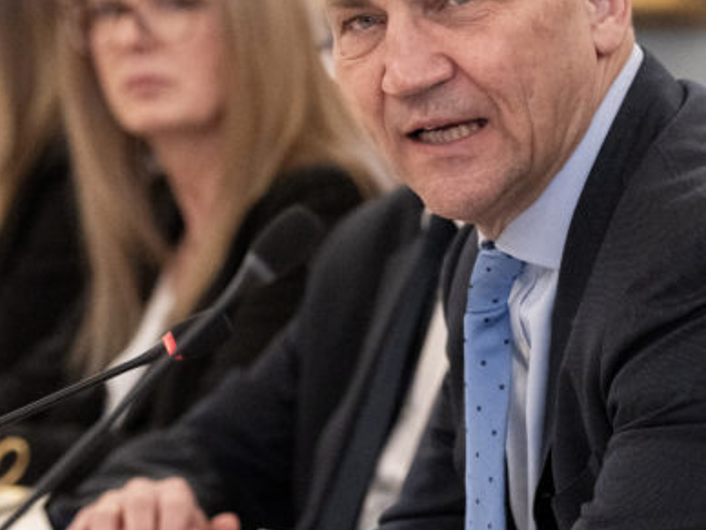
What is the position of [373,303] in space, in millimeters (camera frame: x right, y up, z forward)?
(26, -47, 4404)

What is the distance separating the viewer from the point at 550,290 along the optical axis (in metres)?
2.84

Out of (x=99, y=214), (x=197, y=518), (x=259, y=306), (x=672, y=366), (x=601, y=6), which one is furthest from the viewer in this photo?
(x=99, y=214)

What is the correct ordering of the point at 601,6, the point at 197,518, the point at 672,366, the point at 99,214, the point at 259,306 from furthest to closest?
the point at 99,214, the point at 259,306, the point at 197,518, the point at 601,6, the point at 672,366

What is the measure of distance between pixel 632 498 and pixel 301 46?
10.4 ft

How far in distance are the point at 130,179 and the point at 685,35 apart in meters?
2.59

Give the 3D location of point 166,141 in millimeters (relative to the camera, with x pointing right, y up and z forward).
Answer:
(-297, 197, 5759)

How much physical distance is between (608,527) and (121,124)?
372cm

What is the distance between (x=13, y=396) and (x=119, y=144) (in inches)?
18.1

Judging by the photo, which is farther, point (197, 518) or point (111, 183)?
point (111, 183)

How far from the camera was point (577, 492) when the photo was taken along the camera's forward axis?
269 cm

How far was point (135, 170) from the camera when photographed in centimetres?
615

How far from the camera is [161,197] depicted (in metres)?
6.08

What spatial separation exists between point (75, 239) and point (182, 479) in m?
2.41

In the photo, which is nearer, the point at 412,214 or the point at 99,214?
the point at 412,214

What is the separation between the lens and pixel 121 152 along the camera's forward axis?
612 centimetres

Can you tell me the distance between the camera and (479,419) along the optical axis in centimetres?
295

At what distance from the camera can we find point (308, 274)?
482 centimetres

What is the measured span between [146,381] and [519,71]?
15.3 inches

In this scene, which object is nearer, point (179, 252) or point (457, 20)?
point (457, 20)

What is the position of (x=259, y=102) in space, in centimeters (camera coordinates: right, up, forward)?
(-14, 24, 546)

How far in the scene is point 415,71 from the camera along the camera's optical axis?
283 centimetres

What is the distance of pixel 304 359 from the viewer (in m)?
4.48
